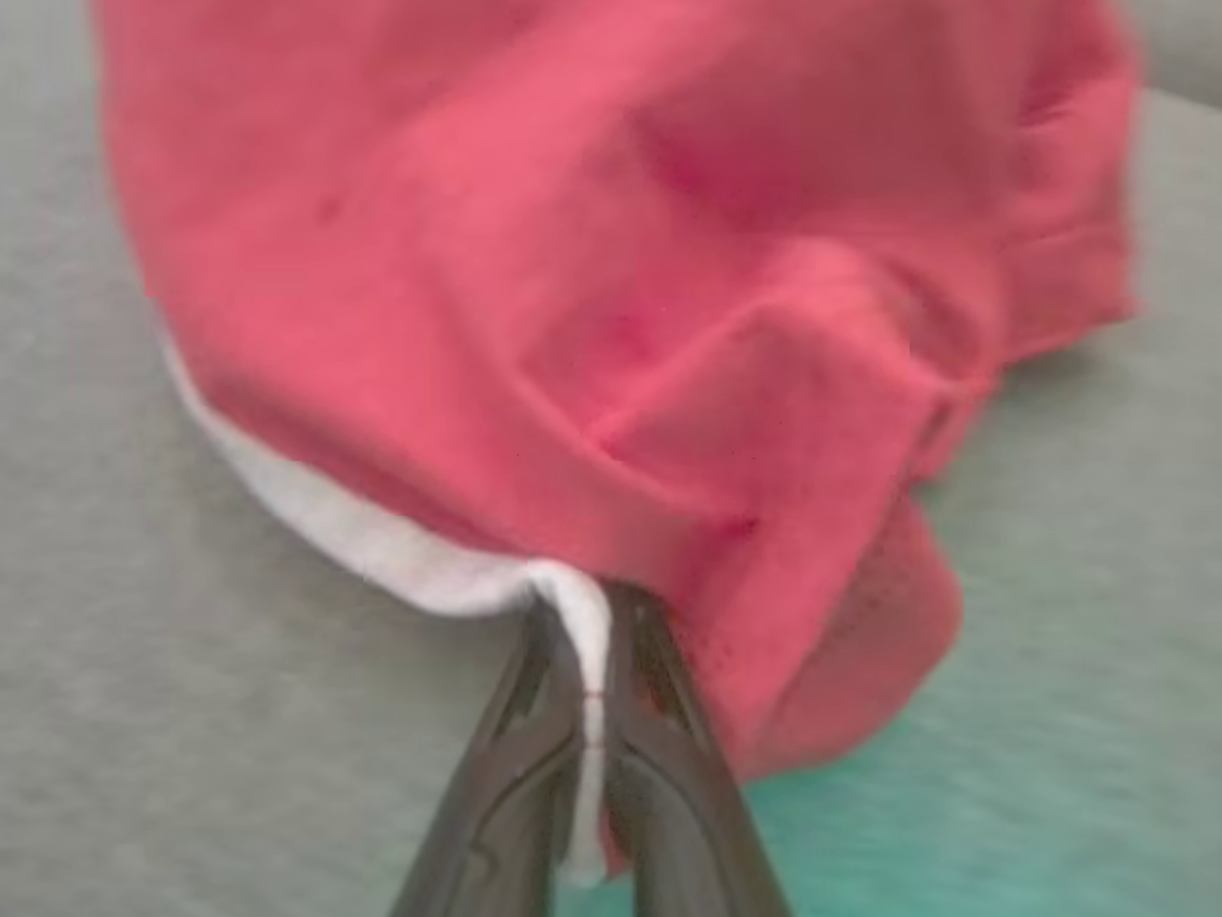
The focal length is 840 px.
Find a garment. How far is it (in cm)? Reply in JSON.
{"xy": [616, 147], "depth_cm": 9.9}
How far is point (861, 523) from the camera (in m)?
0.087
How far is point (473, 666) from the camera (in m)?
0.113
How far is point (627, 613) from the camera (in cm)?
9.3
